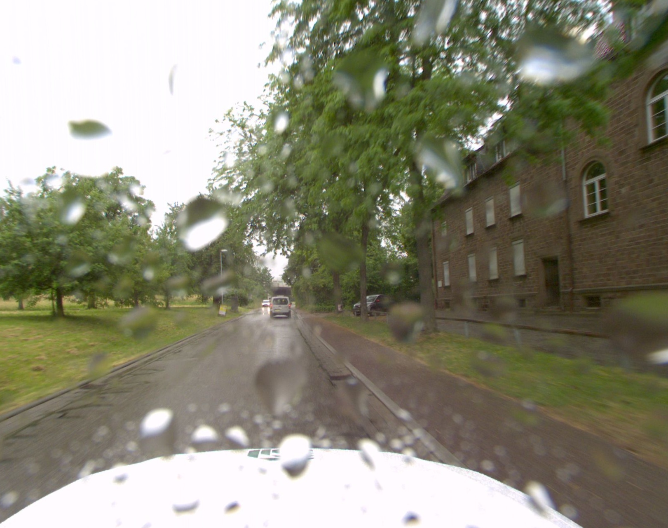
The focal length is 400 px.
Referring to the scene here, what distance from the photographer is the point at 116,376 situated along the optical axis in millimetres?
8008

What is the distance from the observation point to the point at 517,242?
2409cm

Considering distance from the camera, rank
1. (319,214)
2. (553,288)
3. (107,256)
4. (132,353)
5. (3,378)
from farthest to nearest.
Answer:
(553,288) → (319,214) → (107,256) → (132,353) → (3,378)

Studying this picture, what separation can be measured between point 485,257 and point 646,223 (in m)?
11.4

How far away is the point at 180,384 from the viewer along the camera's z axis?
6.75 m

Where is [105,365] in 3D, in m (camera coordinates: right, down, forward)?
(-5.78, 2.50, 9.14)

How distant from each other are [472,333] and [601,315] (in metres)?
6.35

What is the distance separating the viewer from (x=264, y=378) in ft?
23.7

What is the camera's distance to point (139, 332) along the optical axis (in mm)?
15286

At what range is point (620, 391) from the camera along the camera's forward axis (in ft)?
17.4

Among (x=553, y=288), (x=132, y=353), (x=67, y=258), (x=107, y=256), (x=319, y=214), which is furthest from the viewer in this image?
(x=553, y=288)

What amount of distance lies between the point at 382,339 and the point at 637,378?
24.3 ft

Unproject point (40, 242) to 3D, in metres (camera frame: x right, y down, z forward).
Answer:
(-10.35, -0.77, 12.75)

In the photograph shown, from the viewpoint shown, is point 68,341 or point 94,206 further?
point 94,206

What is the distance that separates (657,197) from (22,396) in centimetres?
1948

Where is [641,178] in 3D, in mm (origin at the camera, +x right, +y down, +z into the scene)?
(10746, -2913, 16487)

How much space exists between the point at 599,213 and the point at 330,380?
15.6 meters

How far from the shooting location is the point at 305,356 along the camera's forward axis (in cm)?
1001

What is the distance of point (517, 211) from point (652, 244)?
27.5ft

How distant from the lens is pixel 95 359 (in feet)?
31.8

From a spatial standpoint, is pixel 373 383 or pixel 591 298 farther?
pixel 591 298

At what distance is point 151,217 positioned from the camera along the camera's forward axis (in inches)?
1383

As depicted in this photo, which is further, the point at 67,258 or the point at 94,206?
the point at 94,206
